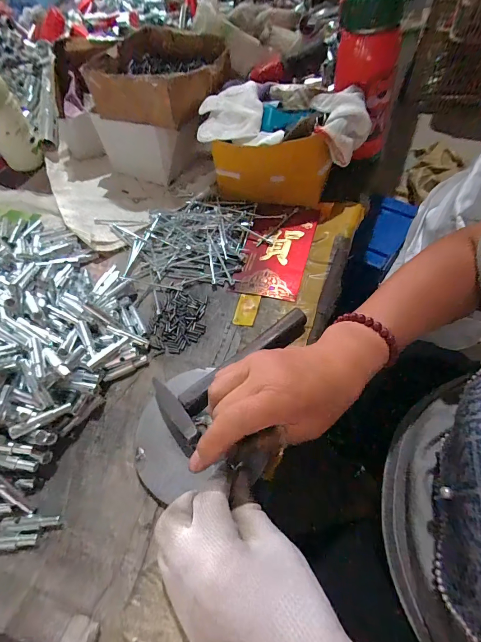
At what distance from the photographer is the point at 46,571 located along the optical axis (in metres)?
0.26

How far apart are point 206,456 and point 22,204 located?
53.8 centimetres

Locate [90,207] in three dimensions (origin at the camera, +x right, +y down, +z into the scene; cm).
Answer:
(-23.8, -18.1, 51.9)

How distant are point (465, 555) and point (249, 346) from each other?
0.25 metres

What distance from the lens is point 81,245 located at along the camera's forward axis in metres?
0.47

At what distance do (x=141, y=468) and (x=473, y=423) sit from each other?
291 millimetres

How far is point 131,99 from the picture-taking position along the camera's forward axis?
43.6 centimetres

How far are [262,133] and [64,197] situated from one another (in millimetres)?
343

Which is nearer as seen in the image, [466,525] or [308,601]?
[308,601]

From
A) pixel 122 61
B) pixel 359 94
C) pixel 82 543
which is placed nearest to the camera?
pixel 82 543

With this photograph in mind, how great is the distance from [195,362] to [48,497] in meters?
0.18

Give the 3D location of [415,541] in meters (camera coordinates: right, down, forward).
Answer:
(0.173, 0.219, 0.323)

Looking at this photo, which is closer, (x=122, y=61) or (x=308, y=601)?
(x=308, y=601)

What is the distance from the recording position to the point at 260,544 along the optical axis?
21.5cm

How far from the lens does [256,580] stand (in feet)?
0.63

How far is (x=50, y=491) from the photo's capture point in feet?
0.97

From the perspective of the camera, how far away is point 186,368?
352 millimetres

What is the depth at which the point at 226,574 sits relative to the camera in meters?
0.19

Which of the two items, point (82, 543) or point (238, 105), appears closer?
point (82, 543)

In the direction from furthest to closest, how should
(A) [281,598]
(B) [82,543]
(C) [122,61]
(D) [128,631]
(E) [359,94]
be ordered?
(C) [122,61], (E) [359,94], (B) [82,543], (D) [128,631], (A) [281,598]

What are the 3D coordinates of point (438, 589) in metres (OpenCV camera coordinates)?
(0.174, 0.236, 0.286)

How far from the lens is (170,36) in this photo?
20.11 inches

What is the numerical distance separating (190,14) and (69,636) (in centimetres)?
114.5
